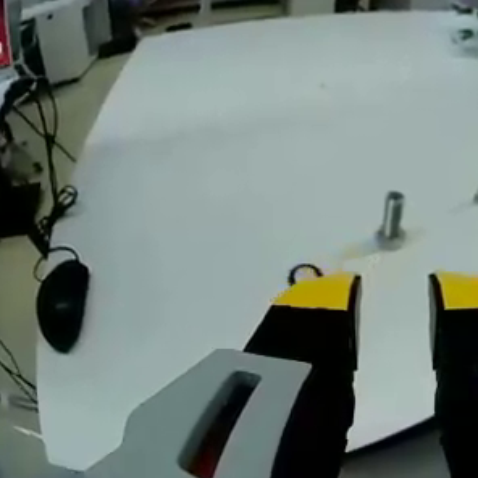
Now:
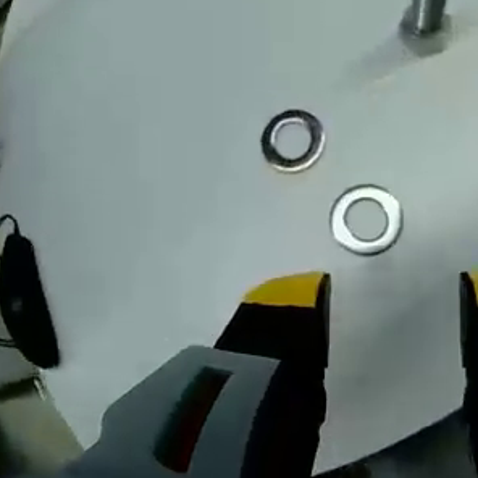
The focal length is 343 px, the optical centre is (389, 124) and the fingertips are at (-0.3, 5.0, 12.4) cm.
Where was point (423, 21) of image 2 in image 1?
[388, 232]
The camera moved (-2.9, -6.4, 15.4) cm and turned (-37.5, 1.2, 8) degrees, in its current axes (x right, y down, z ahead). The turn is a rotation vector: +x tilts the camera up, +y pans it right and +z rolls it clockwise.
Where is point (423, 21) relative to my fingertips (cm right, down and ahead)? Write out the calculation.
In image 1: (388, 232)
Lens distortion: small
Without the rotation = (388, 232) rotated by (37.5, -1.2, -8) degrees = (379, -1)
Disparity in x = 379 - 423 = -44 px
Pixels from centre = 379 - 389 = -10 px
Depth = (focal length * move right - pixels from centre * move ahead) / disparity = (343 * (-2.9) - (-10) * 15.4) / (-44) = (-994.7 - (-154)) / (-44) = -840.7 / (-44) = 19.1 cm
Right of the camera ~ 2.0 cm
Down from the camera ~ -5.9 cm
Offset = (right, down, depth) - fingertips = (2.0, -5.9, 19.1) - (-0.3, 5.0, 12.4) = (2.3, -10.9, 6.7) cm
Would closing now pinch that exact spot? no
